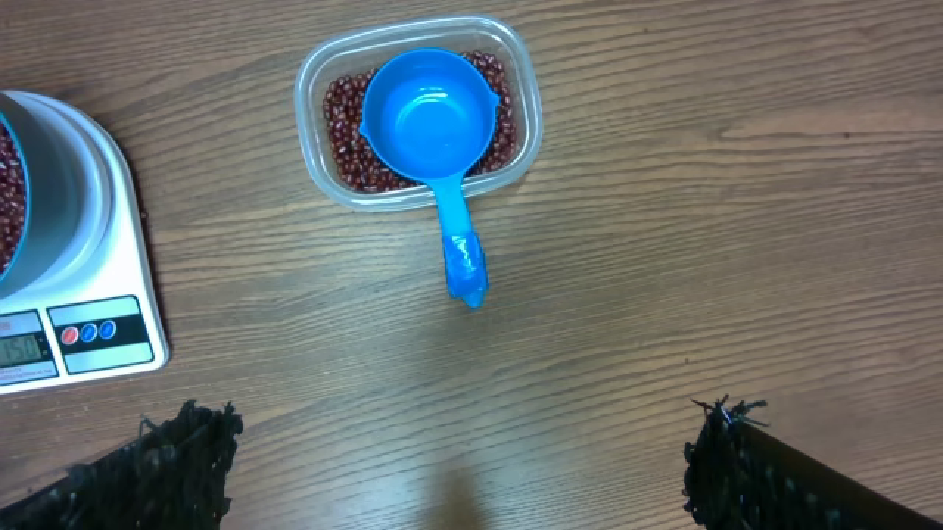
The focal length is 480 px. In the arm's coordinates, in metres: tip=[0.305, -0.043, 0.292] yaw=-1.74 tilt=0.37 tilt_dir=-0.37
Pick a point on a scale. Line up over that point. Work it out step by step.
Scale: pixel (80, 318)
Spot straight below the gripper: (441, 282)
Error right in the image ≈ -0.277 m
Error up in the image ≈ -0.026 m
Image right, in the arm's axes = (cos(yaw), sin(yaw)) = (cos(-1.74), sin(-1.74)) = (-0.168, -0.986)
Image up, in the arm's axes = (-sin(yaw), cos(yaw)) = (0.986, -0.168)
Move = error right × image right + error up × image up = -0.277 × (-0.168, -0.986) + (-0.026) × (0.986, -0.168) = (0.021, 0.277) m
Goal = tip + move = (0.305, -0.043) + (0.021, 0.277) = (0.326, 0.234) m
Length of the move = √(0.021² + 0.277²) = 0.278 m
Lined up already (within 0.02 m)? 0.278 ≥ 0.02, so no
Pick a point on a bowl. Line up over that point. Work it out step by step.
Bowl: pixel (355, 52)
Spot straight below the gripper: (441, 282)
Error right in the image ≈ -0.058 m
Error up in the image ≈ 0.161 m
Image right, in the arm's axes = (cos(yaw), sin(yaw)) = (cos(-1.74), sin(-1.74)) = (-0.168, -0.986)
Image up, in the arm's axes = (-sin(yaw), cos(yaw)) = (0.986, -0.168)
Move = error right × image right + error up × image up = -0.058 × (-0.168, -0.986) + 0.161 × (0.986, -0.168) = (0.168, 0.030) m
Goal = tip + move = (0.305, -0.043) + (0.168, 0.030) = (0.473, -0.013) m
Length of the move = √(0.168² + 0.030²) = 0.171 m
Lined up already (within 0.02 m)? 0.171 ≥ 0.02, so no
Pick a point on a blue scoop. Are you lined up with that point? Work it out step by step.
Blue scoop: pixel (430, 102)
Spot straight below the gripper: (441, 282)
Error right in the image ≈ -0.008 m
Error up in the image ≈ 0.136 m
Image right, in the arm's axes = (cos(yaw), sin(yaw)) = (cos(-1.74), sin(-1.74)) = (-0.168, -0.986)
Image up, in the arm's axes = (-sin(yaw), cos(yaw)) = (0.986, -0.168)
Move = error right × image right + error up × image up = -0.008 × (-0.168, -0.986) + 0.136 × (0.986, -0.168) = (0.135, -0.015) m
Goal = tip + move = (0.305, -0.043) + (0.135, -0.015) = (0.440, -0.058) m
Length of the move = √(0.135² + (-0.015)²) = 0.136 m
Lined up (within 0.02 m)? 0.136 ≥ 0.02, so no
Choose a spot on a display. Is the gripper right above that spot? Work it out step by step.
Display: pixel (27, 352)
Spot straight below the gripper: (441, 282)
Error right in the image ≈ -0.318 m
Error up in the image ≈ -0.052 m
Image right, in the arm's axes = (cos(yaw), sin(yaw)) = (cos(-1.74), sin(-1.74)) = (-0.168, -0.986)
Image up, in the arm's axes = (-sin(yaw), cos(yaw)) = (0.986, -0.168)
Move = error right × image right + error up × image up = -0.318 × (-0.168, -0.986) + (-0.052) × (0.986, -0.168) = (0.002, 0.322) m
Goal = tip + move = (0.305, -0.043) + (0.002, 0.322) = (0.307, 0.279) m
Length of the move = √(0.002² + 0.322²) = 0.322 m
Lined up (within 0.02 m)? 0.322 ≥ 0.02, so no
